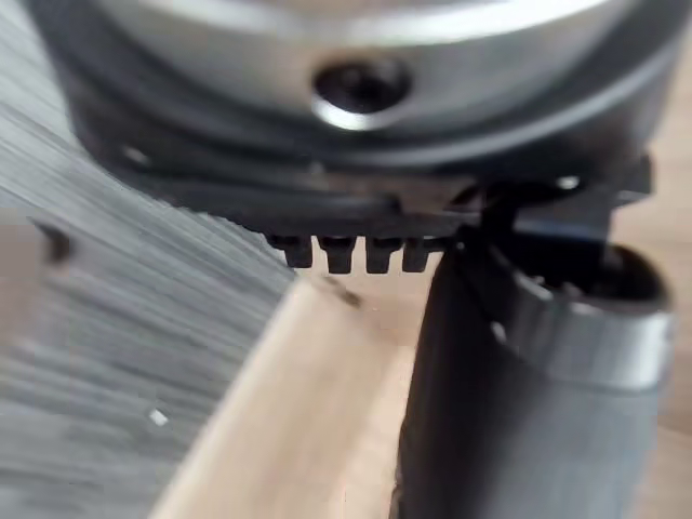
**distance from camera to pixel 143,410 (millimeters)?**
Roughly 564 mm

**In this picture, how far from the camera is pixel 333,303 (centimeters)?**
Roughly 73.8 cm

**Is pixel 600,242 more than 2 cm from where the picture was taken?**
Yes

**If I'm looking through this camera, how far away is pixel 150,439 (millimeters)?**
Roughly 579 mm

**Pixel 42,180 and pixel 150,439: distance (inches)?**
Roughly 17.8 in

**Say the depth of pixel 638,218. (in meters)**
Roughly 0.199 m

